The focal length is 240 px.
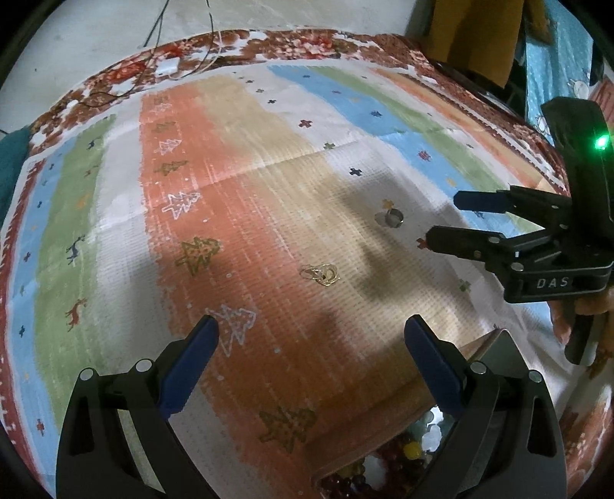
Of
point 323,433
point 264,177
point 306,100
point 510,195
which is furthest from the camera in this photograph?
point 306,100

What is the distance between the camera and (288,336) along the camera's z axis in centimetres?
15.7

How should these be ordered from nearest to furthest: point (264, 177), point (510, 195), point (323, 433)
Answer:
point (323, 433)
point (510, 195)
point (264, 177)

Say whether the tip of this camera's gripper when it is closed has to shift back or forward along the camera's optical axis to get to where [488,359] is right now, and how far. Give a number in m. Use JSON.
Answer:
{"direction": "back", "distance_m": 0.036}

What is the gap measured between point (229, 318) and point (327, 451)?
0.12 m

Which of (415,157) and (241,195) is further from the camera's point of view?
(415,157)

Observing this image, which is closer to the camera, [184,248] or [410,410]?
[410,410]

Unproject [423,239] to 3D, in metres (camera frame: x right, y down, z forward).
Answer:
(0.113, -0.014, 0.219)

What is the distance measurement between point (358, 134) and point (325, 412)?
334 millimetres

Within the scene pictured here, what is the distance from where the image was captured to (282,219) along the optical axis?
212mm

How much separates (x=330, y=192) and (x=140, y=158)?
10.26 inches

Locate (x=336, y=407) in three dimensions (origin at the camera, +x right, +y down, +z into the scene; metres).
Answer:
(0.017, 0.103, 0.133)

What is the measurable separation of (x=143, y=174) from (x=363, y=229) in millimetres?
264

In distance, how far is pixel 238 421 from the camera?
118 mm

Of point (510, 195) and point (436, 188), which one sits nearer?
point (510, 195)

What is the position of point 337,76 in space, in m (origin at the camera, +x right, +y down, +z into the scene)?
(0.067, -0.446, 0.470)

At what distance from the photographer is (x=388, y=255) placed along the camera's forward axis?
0.20m

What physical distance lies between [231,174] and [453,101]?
2.718 feet

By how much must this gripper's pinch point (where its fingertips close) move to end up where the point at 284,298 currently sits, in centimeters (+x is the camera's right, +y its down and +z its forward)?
(-2.0, -0.2, 4.2)

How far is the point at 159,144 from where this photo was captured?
10.14 inches

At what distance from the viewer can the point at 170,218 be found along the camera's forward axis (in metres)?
0.20

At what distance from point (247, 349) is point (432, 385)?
11.8 cm

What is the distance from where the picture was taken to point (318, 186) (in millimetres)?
240

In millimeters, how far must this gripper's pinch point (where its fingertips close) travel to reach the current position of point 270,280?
59

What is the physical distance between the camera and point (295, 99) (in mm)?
356

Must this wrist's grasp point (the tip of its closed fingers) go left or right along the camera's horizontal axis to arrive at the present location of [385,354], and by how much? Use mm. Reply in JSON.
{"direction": "right", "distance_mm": 55}

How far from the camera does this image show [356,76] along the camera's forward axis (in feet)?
1.65
